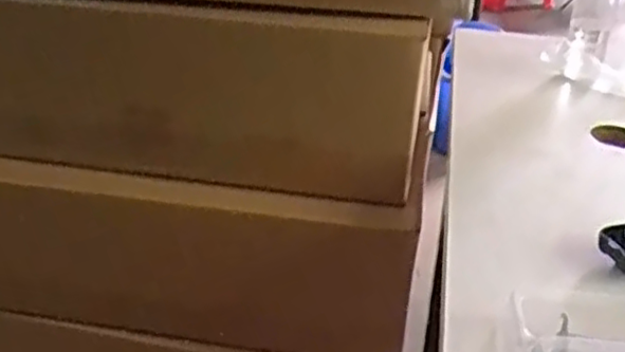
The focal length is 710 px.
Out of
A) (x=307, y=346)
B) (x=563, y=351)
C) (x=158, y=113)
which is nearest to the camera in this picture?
(x=563, y=351)

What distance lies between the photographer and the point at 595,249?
62.3 centimetres

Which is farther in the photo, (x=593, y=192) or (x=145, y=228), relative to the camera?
(x=145, y=228)

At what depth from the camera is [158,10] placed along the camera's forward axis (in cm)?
80.6

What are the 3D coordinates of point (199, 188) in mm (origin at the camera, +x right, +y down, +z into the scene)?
(-142, 16, 883)

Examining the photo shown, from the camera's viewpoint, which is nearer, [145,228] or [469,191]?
[469,191]

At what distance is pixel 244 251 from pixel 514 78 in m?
0.428

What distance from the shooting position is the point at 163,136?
2.968 ft

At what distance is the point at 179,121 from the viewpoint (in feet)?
2.870

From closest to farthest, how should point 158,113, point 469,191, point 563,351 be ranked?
point 563,351, point 469,191, point 158,113

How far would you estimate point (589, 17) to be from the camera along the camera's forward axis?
0.939 meters

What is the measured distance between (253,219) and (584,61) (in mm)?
481

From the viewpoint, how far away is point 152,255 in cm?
93.9

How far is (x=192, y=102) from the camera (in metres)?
0.859

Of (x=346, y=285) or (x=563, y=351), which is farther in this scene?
(x=346, y=285)

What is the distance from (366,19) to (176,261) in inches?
16.45

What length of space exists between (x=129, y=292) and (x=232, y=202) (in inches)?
8.95

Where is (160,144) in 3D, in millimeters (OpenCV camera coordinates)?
(-198, -41, 914)

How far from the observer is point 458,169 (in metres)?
0.758

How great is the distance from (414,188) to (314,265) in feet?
0.562

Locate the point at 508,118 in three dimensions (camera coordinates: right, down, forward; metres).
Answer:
(0.241, -0.071, 0.877)

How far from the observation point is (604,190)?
29.15 inches

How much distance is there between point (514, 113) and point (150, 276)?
522mm
